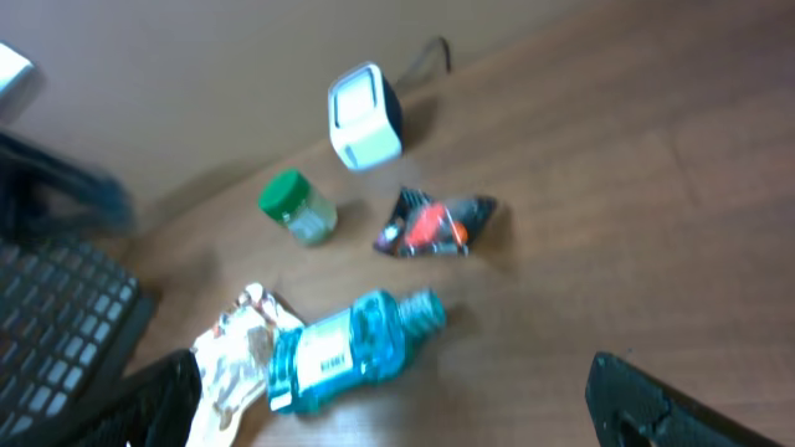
Question: Would shifting the gripper slightly leftward, as seen by the camera, bring it nearer to the jar?
Answer: Yes

Question: If a photographer sorted just the jar and the mouthwash bottle at (x=349, y=352) into near and far layers, would the jar go in the foreground or the background?
Answer: The background

Question: Which would a tape measure from the camera show a bigger reading for, the mouthwash bottle at (x=349, y=352) or the jar?
Answer: The jar

